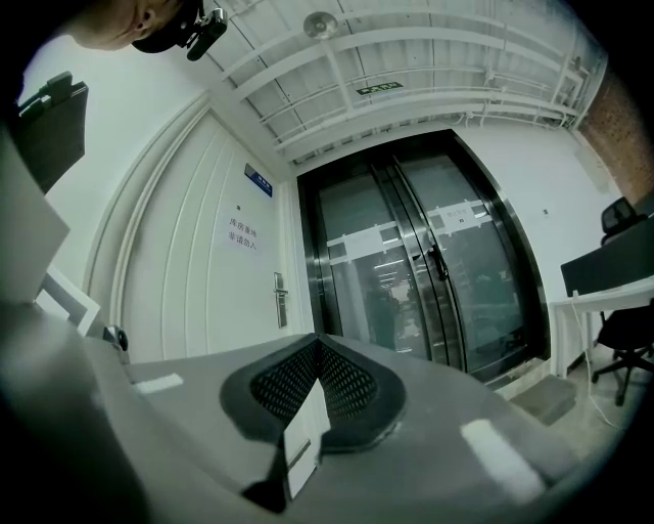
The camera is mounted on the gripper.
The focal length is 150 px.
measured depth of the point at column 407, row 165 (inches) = 52.4
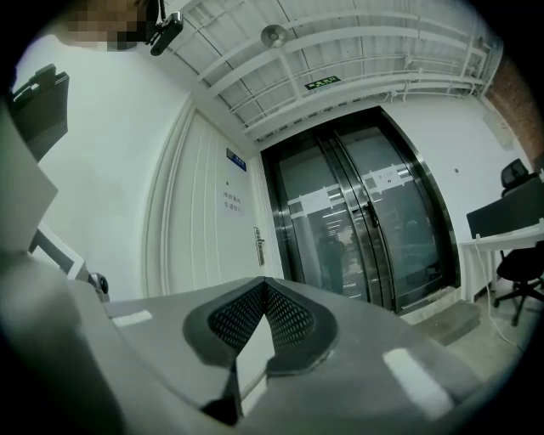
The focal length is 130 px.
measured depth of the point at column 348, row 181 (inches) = 50.8
